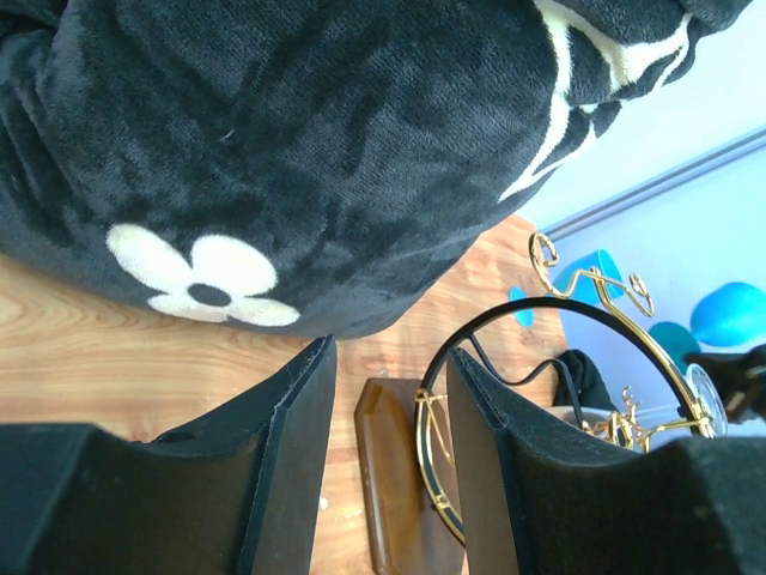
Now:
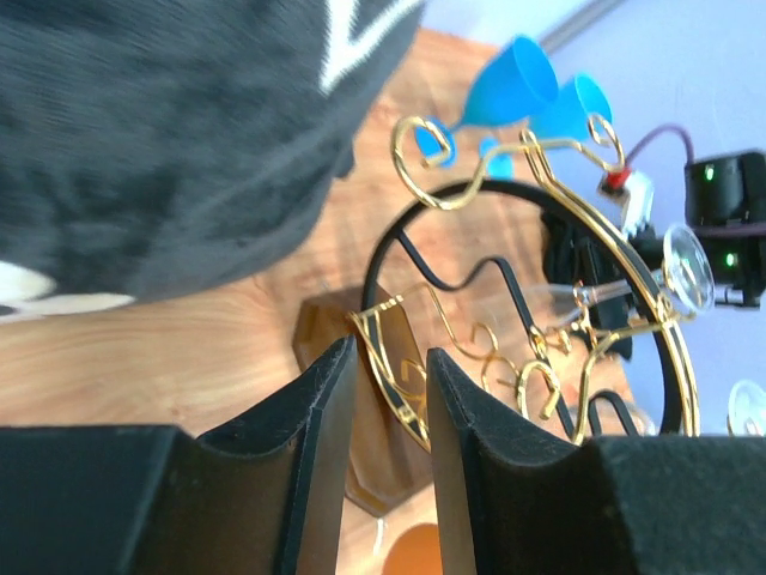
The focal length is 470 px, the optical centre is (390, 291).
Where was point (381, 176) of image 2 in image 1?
[438, 297]
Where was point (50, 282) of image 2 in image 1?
[275, 284]
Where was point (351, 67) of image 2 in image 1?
[520, 190]
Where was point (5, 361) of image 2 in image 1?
[147, 359]
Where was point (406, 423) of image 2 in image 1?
[442, 510]
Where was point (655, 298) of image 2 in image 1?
[694, 401]
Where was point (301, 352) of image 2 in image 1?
[363, 422]
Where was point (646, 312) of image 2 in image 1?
[686, 411]
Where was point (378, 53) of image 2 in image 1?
[534, 186]
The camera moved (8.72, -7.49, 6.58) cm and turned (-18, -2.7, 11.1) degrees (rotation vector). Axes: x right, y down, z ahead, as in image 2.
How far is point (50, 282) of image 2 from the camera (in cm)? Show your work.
Same point in image 1: (275, 284)
Lens distortion: small
Without the rotation = (275, 284) rotated by (18, 2.7, -11.1) degrees = (279, 154)
Shift in x = 279 - 50 = 229 px
Pixels from centre = 279 - 390 = -111 px
Depth = (focal length * move right - pixels from centre * move ahead) / shift = (470 * 8.72 - (-111) * 6.58) / 229 = (4098.4 - (-730.38)) / 229 = 4828.78 / 229 = 21.1 cm
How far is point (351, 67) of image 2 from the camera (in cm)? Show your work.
Same point in image 1: (520, 190)
Lens distortion: small
Without the rotation = (520, 190) rotated by (18, 2.7, -11.1) degrees = (523, -15)
Shift in x = 523 - 351 = 172 px
Pixels from centre = 523 - 390 = 133 px
Depth = (focal length * move right - pixels from centre * move ahead) / shift = (470 * 8.72 - 133 * 6.58) / 172 = (4098.4 - 875.14) / 172 = 3223.26 / 172 = 18.7 cm
